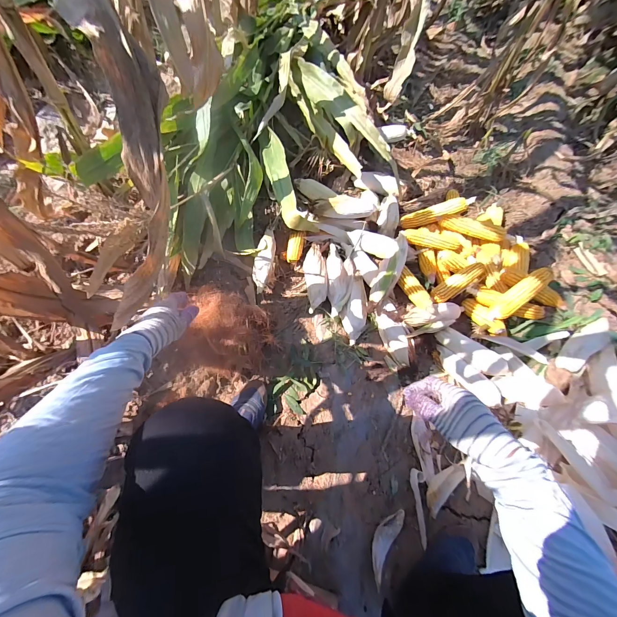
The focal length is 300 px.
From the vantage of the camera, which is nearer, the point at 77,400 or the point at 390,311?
the point at 77,400

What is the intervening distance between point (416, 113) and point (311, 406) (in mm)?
1228

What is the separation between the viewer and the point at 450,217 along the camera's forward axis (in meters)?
0.864

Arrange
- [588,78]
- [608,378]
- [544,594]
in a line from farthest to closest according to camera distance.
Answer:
1. [588,78]
2. [608,378]
3. [544,594]

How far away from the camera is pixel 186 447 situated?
28.3 cm

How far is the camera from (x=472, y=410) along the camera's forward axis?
33.4 centimetres

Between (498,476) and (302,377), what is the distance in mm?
500

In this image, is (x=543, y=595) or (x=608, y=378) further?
(x=608, y=378)

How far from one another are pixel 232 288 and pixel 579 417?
86.0 cm

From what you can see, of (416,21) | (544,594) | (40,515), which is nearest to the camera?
(40,515)

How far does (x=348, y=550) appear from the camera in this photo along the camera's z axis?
23.96 inches

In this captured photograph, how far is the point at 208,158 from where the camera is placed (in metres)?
0.842

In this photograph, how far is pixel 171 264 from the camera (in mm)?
749

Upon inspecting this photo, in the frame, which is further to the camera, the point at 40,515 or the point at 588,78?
the point at 588,78

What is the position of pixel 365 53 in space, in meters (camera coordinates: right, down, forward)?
(0.196, -0.879, 1.019)

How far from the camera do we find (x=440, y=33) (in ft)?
4.565

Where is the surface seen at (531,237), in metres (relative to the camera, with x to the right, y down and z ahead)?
(0.686, -0.219, 0.905)

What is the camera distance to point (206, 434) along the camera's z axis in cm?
29.0

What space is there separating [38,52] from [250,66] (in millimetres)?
654

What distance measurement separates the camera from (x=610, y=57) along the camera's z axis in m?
1.301

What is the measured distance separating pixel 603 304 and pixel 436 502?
2.202 ft

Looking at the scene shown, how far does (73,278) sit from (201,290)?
1.057ft

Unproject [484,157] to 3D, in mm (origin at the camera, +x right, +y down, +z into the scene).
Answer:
(648, -558, 1087)
